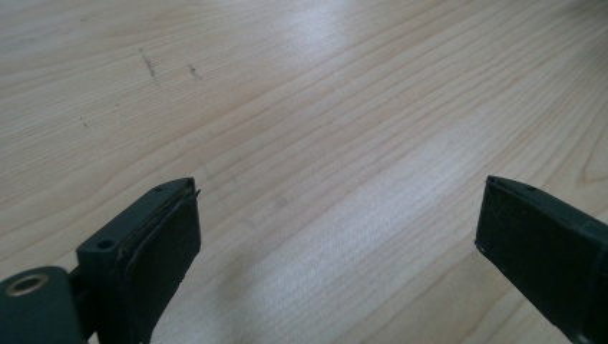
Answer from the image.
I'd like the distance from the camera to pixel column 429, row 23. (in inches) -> about 7.7 in
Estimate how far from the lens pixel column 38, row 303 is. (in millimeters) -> about 51 mm
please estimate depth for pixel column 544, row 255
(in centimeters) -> about 7.1 cm
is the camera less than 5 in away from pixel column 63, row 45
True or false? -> false
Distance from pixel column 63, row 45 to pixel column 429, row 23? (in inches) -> about 9.1 in
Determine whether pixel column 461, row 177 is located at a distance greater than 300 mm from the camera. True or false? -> false
